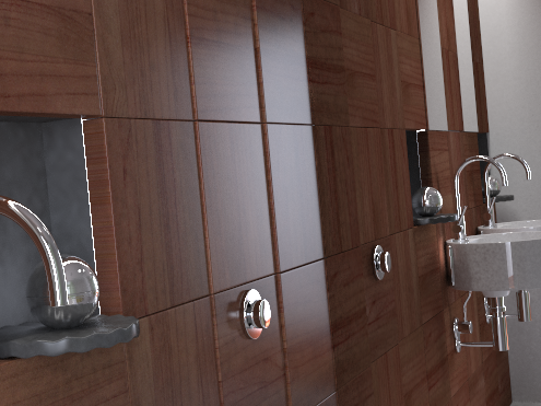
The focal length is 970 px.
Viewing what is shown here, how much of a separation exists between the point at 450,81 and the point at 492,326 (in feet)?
1.80

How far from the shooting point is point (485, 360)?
86.7 inches

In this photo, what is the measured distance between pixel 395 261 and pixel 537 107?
46 cm

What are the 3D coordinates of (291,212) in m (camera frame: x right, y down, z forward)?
(0.04, 0.02, 2.14)

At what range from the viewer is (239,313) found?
73.5 inches

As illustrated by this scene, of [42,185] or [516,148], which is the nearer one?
[42,185]

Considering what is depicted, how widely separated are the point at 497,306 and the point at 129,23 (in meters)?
1.09

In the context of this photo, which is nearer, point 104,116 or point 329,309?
point 104,116

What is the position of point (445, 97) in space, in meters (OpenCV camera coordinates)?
(0.39, -0.23, 2.20)

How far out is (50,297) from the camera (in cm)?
94

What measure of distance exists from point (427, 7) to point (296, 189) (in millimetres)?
500

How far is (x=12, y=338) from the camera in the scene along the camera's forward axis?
49.3 inches

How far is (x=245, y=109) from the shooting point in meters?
1.97

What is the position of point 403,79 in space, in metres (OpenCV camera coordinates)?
(0.30, -0.28, 2.23)

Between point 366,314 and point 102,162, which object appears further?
point 366,314

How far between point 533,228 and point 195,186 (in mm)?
817

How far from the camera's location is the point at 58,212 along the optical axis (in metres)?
1.51

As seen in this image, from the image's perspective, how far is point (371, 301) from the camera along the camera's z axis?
2291mm

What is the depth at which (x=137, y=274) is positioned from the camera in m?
1.52

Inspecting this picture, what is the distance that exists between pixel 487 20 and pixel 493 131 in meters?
0.24

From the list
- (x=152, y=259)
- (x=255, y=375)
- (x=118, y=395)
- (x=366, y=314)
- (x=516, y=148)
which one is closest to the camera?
(x=118, y=395)

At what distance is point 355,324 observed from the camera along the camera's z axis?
231cm

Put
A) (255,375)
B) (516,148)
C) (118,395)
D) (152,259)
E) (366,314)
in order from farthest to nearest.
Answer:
(366,314)
(516,148)
(255,375)
(152,259)
(118,395)
